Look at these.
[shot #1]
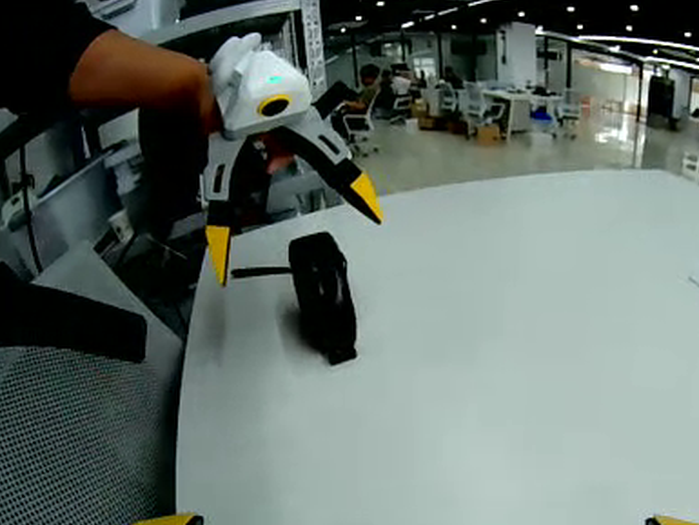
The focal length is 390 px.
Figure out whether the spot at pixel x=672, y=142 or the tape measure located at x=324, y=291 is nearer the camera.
The tape measure located at x=324, y=291.
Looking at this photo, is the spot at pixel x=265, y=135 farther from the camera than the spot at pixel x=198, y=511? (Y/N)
Y.
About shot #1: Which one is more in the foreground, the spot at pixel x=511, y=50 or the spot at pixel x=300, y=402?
The spot at pixel x=300, y=402.
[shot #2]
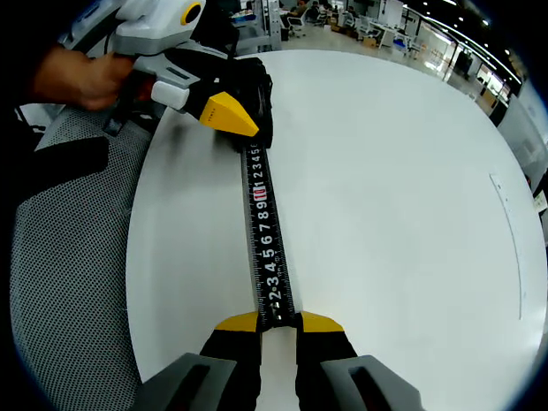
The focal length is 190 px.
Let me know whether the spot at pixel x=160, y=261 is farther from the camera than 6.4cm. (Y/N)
Y.
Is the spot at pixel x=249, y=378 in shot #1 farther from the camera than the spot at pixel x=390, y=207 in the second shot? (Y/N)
Y.
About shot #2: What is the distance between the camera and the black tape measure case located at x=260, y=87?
15.9cm.
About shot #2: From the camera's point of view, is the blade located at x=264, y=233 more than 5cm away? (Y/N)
Y.
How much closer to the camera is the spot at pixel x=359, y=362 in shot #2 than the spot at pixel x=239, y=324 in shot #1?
35.0cm.
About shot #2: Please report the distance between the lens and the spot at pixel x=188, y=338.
11.3cm.
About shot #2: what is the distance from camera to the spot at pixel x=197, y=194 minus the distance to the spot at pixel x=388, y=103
-5.7cm.
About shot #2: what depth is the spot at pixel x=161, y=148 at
21.3cm.
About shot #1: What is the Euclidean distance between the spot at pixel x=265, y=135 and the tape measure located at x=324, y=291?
16.1cm.
